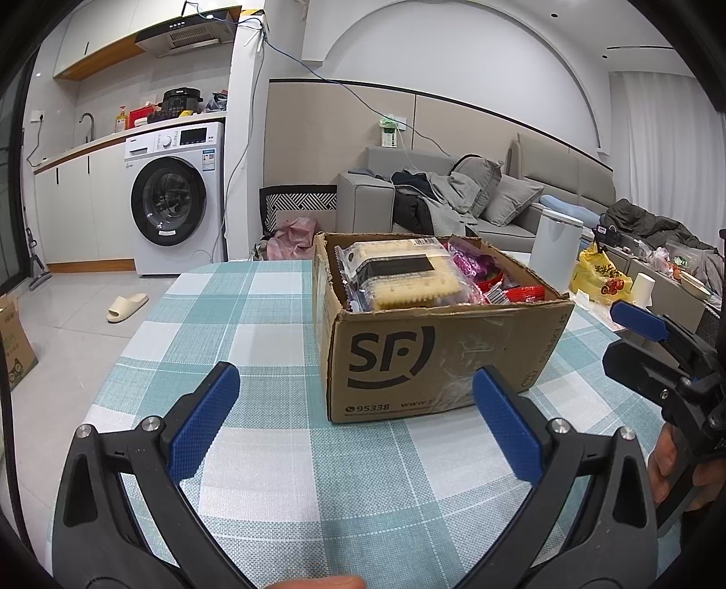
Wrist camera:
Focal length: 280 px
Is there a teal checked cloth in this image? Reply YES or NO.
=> YES
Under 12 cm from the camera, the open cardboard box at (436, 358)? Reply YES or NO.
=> NO
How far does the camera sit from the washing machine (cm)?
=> 133 cm
